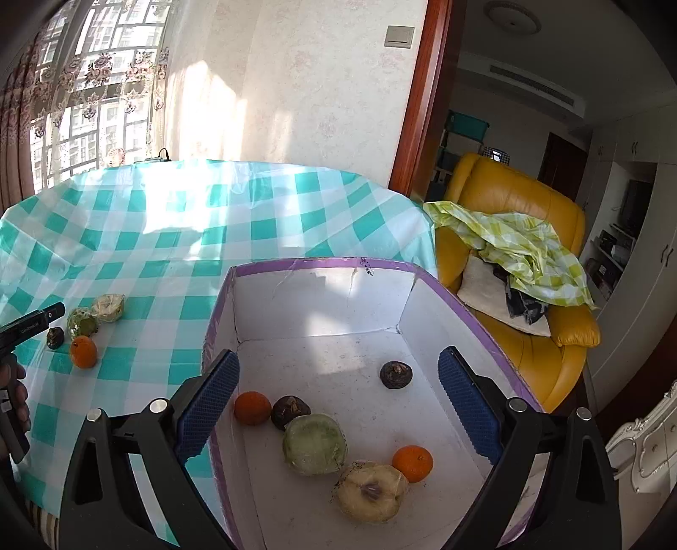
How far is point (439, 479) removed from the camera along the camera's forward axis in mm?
202

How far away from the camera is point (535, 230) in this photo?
3.099 ft

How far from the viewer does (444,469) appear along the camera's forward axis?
0.696 ft

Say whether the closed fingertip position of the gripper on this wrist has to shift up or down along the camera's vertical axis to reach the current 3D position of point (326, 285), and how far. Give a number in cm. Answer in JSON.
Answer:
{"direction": "up", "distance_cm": 3.1}

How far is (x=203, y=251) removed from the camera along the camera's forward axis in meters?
0.48

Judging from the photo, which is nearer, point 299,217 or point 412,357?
point 412,357

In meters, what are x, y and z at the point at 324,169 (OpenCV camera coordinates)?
(-0.040, -0.277, 0.605)

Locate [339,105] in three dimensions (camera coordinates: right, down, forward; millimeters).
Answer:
(-4, -583, 724)

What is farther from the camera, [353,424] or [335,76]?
[335,76]

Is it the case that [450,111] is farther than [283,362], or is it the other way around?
[450,111]

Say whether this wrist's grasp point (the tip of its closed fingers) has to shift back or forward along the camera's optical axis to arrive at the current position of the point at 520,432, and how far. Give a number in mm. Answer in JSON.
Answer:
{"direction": "back", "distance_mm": 78}

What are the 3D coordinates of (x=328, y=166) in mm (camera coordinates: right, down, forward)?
(-42, -399, 844)

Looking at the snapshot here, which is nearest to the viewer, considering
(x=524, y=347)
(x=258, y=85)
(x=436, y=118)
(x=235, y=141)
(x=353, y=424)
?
(x=353, y=424)

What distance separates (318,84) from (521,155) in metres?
4.34

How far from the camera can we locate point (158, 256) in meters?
0.44

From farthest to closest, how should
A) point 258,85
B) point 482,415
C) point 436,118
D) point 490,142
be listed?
point 490,142
point 258,85
point 436,118
point 482,415

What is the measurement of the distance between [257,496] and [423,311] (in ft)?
0.96

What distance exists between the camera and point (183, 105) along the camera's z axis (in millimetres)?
783

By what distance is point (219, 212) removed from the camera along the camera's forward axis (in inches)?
21.58

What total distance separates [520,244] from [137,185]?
1289 mm

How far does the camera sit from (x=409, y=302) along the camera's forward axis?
358 millimetres

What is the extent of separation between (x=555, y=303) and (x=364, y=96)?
1022 mm

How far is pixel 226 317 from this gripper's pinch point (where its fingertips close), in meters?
0.15

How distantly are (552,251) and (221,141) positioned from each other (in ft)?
5.16

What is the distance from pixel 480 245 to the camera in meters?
1.07

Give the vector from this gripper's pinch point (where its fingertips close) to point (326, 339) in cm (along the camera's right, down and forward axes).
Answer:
(-2.0, 4.4, 22.0)

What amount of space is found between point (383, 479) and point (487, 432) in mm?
169
